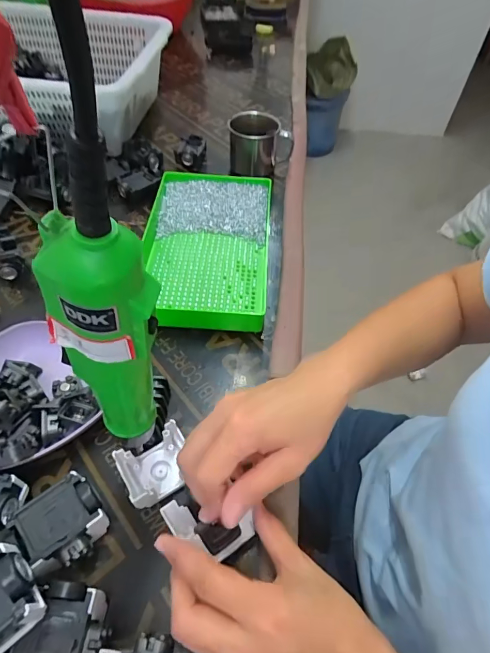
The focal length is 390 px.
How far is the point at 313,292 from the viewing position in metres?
1.83

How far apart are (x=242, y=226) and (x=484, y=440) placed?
1.205 ft

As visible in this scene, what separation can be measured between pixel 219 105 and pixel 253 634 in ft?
2.70

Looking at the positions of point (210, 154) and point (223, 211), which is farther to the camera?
point (210, 154)

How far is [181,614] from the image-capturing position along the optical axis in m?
0.23

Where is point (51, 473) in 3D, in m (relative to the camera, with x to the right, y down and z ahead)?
(-0.163, 0.125, 0.335)

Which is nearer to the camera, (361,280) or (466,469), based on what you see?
(466,469)

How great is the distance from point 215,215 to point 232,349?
7.70 inches

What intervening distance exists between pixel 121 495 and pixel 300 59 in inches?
36.93

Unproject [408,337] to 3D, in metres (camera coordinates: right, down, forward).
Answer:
(0.139, 0.010, 0.327)

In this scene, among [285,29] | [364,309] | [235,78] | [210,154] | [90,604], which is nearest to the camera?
[90,604]

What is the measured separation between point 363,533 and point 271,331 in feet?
0.77

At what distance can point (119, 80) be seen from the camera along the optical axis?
30.33 inches

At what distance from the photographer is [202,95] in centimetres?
80.0

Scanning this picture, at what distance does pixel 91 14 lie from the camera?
696mm

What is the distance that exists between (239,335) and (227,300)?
0.149 ft

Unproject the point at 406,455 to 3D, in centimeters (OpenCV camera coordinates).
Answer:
(17.1, 13.6, 40.7)

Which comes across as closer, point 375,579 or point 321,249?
point 375,579

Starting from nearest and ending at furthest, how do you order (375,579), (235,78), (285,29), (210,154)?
(375,579)
(210,154)
(235,78)
(285,29)

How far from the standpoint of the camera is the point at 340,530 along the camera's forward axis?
45.6 centimetres

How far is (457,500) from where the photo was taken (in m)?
0.25

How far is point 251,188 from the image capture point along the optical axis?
539 mm

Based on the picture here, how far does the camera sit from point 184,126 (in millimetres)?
728
